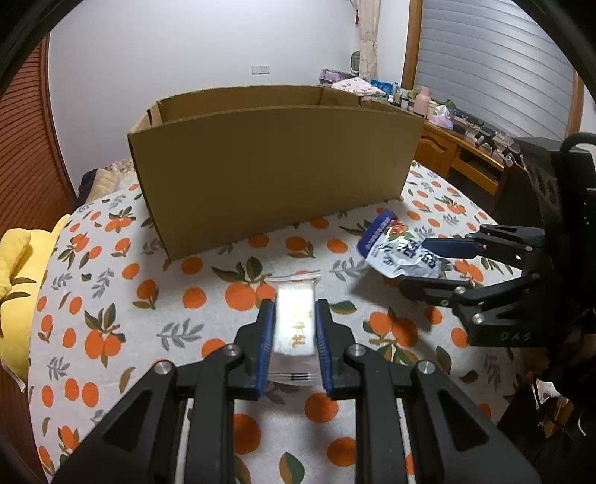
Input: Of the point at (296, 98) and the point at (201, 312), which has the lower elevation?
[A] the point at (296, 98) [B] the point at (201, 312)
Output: B
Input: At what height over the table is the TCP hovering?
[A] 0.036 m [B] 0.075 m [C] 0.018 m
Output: A
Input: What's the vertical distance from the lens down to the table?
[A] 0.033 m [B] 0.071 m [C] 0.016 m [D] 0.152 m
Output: D
